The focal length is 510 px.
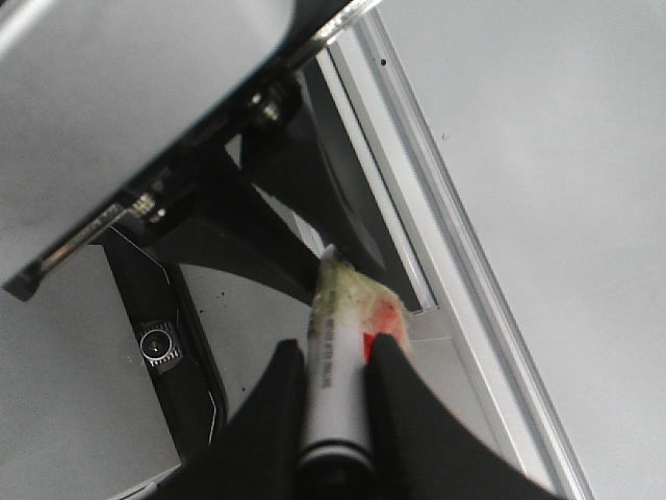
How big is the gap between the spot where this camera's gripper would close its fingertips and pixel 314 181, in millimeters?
57

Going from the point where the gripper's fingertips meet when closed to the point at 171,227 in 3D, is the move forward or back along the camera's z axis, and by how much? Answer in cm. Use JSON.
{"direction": "forward", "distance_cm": 2.6}

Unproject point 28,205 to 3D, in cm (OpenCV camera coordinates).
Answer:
(-4.5, -0.5, 7.5)

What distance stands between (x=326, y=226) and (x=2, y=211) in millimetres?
95

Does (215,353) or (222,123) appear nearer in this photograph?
(222,123)

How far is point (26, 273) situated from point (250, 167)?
6.3 centimetres

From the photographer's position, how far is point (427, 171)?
0.937 feet

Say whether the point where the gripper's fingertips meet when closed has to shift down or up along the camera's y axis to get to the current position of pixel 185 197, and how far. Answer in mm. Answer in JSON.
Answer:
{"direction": "up", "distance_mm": 43}

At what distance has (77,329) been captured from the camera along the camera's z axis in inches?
29.86

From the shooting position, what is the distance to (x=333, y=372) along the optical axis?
0.326 ft

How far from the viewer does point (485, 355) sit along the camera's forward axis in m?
0.308

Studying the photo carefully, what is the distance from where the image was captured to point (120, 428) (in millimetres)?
738

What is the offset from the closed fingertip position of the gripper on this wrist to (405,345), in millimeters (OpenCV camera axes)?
(18, -3, 21)

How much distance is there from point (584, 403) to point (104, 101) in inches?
9.63

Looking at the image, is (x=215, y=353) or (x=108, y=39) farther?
(x=215, y=353)

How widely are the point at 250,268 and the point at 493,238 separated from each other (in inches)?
5.67

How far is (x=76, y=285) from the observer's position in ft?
2.636

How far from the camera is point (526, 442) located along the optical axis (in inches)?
11.61

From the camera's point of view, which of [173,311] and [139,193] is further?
[173,311]

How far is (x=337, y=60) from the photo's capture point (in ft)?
1.125

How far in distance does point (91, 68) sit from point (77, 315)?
0.808 m

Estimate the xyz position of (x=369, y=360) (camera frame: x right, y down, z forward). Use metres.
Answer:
(0.007, 0.024, 0.102)

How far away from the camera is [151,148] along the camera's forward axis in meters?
0.075

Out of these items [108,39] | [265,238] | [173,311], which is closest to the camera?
[108,39]

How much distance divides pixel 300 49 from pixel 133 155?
63 millimetres

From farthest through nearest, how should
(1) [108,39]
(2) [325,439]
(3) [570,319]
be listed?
(3) [570,319] > (2) [325,439] > (1) [108,39]

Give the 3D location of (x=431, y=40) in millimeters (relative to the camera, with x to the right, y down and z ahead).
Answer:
(46, -97, 251)
